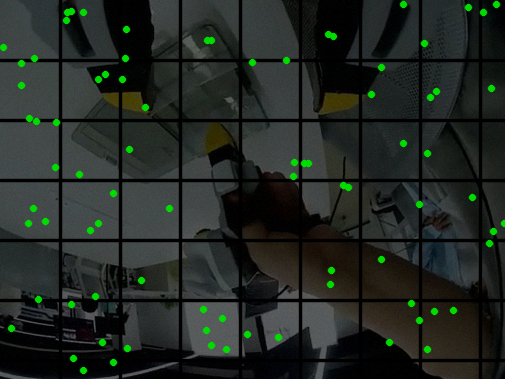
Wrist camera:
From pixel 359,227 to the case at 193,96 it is 440.0 cm.
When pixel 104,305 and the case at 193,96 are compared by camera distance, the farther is pixel 104,305.
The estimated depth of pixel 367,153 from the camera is 29.7 cm.
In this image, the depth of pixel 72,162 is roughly 27.4 cm.
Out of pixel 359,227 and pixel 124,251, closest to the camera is pixel 124,251.
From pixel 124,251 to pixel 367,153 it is 99.0 cm.
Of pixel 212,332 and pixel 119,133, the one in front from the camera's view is pixel 119,133.
